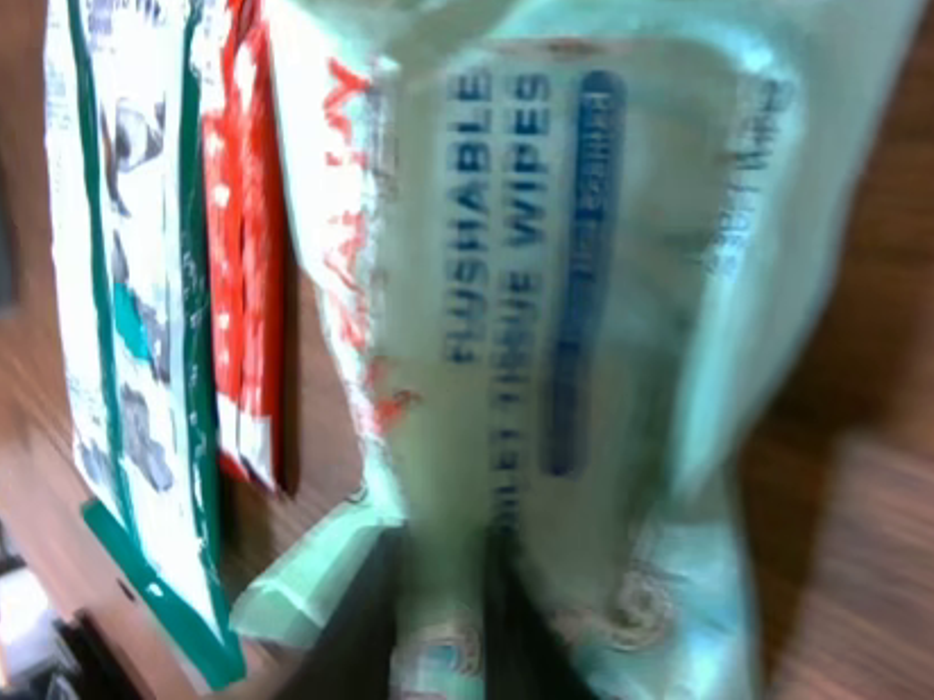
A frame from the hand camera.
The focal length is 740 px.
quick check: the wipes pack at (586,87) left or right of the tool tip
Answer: right
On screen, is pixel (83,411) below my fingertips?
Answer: no
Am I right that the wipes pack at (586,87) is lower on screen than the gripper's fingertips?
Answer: no
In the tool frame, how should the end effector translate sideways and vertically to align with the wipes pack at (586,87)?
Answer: right by 1.6 cm; up by 5.8 cm
